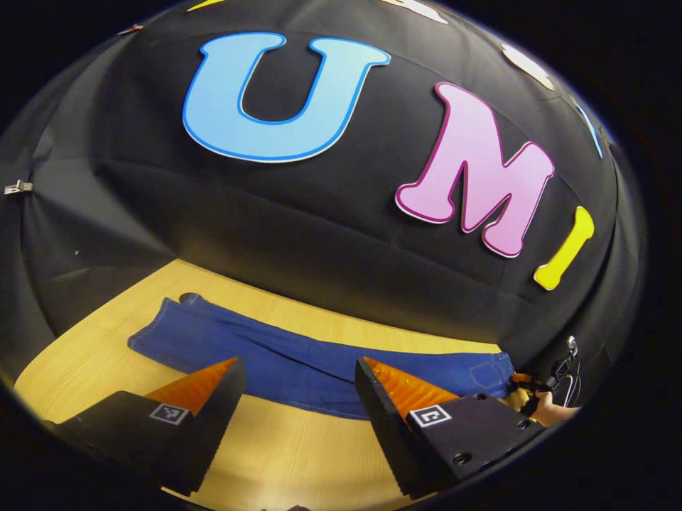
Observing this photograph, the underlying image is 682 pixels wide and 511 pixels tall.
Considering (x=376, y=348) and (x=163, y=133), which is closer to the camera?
(x=163, y=133)

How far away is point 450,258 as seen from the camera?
0.433 metres

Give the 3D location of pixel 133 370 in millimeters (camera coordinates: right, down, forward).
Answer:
(-326, 217, 203)

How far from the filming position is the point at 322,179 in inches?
13.58

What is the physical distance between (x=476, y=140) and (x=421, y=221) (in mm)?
210

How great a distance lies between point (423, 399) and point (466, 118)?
441mm

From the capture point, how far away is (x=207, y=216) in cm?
38.9

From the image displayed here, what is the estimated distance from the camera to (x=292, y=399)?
0.307 m

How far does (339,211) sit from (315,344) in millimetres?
303

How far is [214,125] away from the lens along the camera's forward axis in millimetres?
276

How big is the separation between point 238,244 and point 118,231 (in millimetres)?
365

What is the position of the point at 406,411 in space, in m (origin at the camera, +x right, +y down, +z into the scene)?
(0.034, 0.081, 0.079)

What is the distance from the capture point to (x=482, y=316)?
1.776ft

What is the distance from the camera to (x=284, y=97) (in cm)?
26.5

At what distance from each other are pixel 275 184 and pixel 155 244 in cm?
39.5

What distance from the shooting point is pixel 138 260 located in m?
0.445

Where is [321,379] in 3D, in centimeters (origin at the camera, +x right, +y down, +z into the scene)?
(-2.8, 26.5, 37.0)

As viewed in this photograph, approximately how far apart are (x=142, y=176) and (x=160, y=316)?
0.345 m

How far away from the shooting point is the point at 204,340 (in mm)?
336

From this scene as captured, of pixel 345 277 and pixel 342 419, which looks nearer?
pixel 342 419

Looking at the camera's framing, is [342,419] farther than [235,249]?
No
